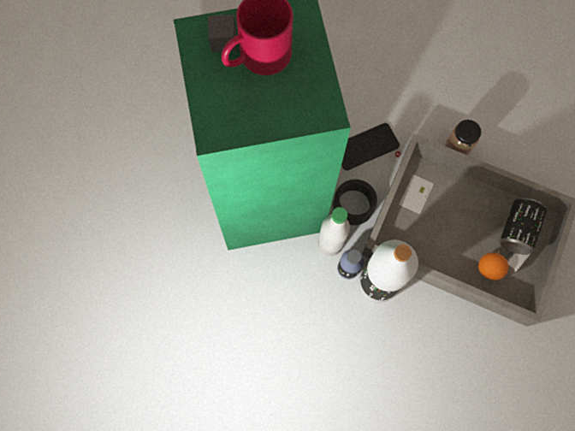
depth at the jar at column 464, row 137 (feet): 5
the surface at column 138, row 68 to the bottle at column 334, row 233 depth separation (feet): 1
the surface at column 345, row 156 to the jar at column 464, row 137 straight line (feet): 1
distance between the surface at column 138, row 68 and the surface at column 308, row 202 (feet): 2
